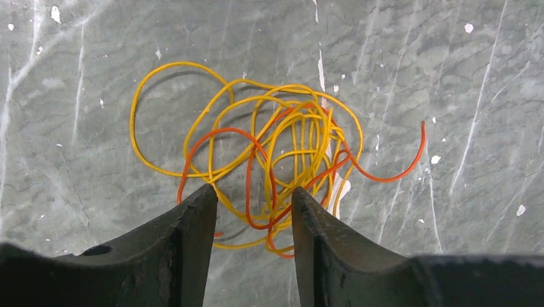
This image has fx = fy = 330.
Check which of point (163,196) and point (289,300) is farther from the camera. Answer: That's point (289,300).
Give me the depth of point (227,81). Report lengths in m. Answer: It's about 0.183 m away.
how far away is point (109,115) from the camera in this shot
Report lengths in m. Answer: The depth is 0.166 m.
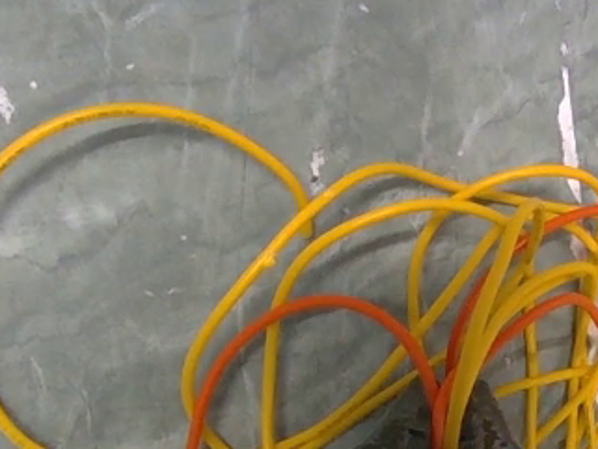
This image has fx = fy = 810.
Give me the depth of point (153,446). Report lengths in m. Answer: It's about 0.142 m away.
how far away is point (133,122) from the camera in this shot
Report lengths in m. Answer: The depth is 0.136 m.
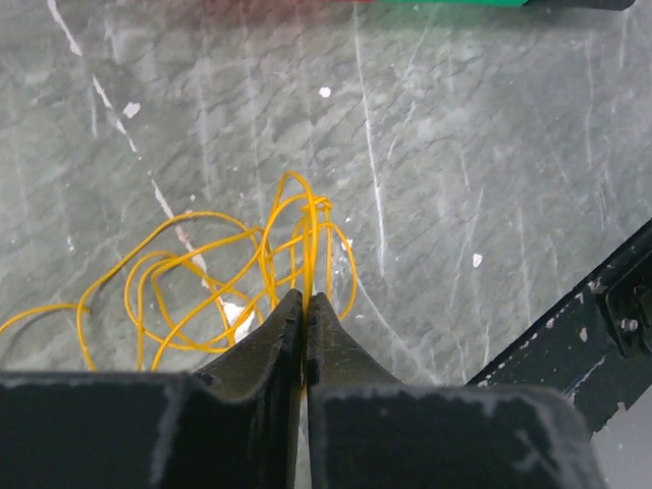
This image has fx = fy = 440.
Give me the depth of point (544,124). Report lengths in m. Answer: It's about 0.352 m away.
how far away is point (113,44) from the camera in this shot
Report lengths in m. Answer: The depth is 0.223 m.
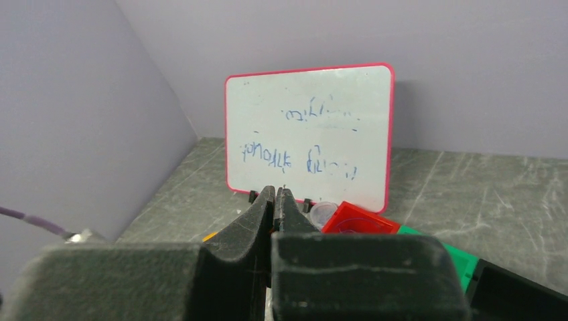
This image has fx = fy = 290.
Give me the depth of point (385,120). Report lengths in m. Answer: It's about 0.558 m away.
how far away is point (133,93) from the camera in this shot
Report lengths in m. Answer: The depth is 0.838 m.
